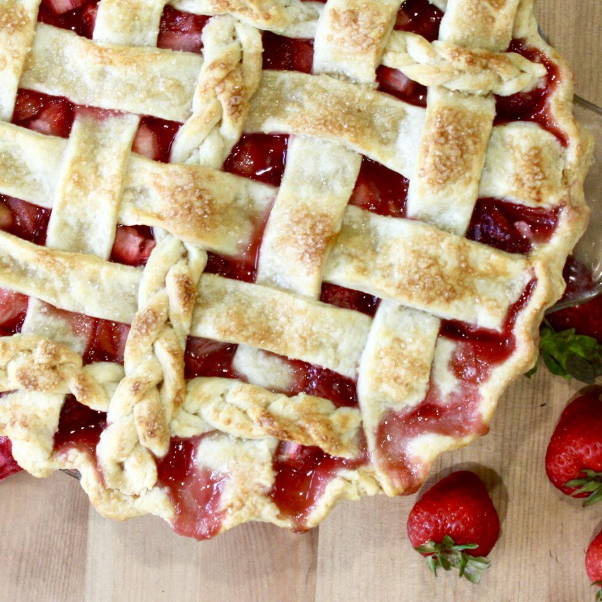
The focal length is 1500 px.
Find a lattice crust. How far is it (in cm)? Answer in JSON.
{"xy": [237, 251], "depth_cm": 49.4}
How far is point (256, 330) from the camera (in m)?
0.483
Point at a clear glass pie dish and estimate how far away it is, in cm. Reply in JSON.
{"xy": [592, 118], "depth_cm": 54.8}
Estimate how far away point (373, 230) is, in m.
0.494
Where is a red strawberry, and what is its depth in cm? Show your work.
Position in the image: (454, 526)
Edge pixels: (454, 471), (462, 576)
Size in the image = √((462 - 454)² + (576 - 471)²) = 105 px
Real size ≈ 4.1 cm
Depth = focal length × real size / size in the image = 1500 × 4.1 / 105 = 58.6 cm
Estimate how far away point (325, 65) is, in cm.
49.5
